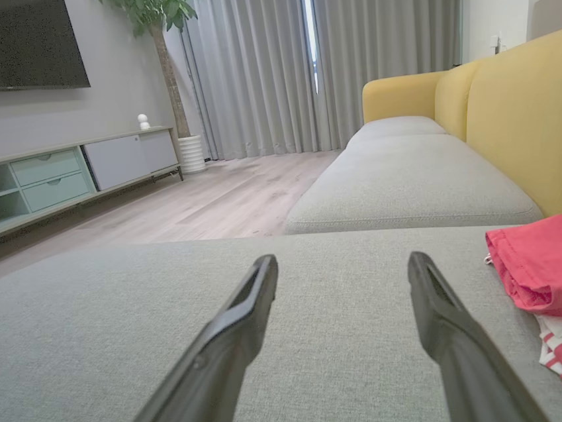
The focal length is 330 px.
Need to know the nearer one: the TV console at pixel <46, 171> or the point at <211, 177>.
The closer one is the TV console at pixel <46, 171>.
Distance from the TV console at pixel <46, 171> to the point at <136, 136>, in meters? Roughly is fine.
It's about 0.8 m.
depth of the point at <136, 136>
Use meters. Roughly is fine.
About 2.8 m.
How much further from the camera does the point at <187, 29> appear to be than the point at <398, 55>, in meters? Roughly is fine.
The point at <187, 29> sits 0.6 m further back.
Of the two, the point at <90, 124> and the point at <355, 105>, which is closest to the camera?
The point at <90, 124>, by the look of it.
For the log: distance between the point at <355, 105> and the point at <187, 29>, in meters? Roughly is fine.
I get 2.0 m.
Is the point at <353, 242> in excess of 0.2 m from the lens? True or false?
True
How far does the point at <398, 55> sit from the point at <90, 124>, in meters? Roughly is fine.
Around 2.8 m, point to point.
